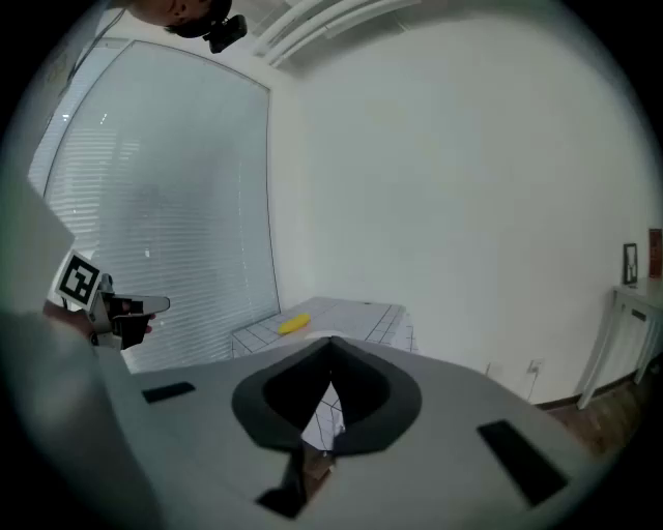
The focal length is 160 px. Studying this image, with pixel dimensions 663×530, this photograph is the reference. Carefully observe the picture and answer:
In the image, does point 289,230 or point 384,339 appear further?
point 289,230

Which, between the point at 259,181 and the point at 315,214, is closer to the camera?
the point at 259,181

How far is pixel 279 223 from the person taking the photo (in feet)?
2.809

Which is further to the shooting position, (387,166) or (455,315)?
(387,166)

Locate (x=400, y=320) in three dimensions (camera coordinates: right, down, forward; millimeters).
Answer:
(280, 238, 596)

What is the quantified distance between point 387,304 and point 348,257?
334 millimetres

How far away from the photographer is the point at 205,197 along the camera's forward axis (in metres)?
0.556

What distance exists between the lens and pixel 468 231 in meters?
0.526

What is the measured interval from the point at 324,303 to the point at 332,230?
438mm

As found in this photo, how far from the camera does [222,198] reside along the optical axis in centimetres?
61.8

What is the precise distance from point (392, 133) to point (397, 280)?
75.6 cm

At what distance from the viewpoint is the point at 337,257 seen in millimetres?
918

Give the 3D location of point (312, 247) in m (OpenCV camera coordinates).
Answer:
(-0.133, -0.099, 1.014)

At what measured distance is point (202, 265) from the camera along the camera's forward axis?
1.808 feet

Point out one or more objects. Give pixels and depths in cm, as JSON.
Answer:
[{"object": "corn cob", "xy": [295, 323], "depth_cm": 63.7}]

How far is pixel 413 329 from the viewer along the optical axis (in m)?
0.697

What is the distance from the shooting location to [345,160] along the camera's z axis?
80.4cm

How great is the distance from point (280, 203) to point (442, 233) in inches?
33.98
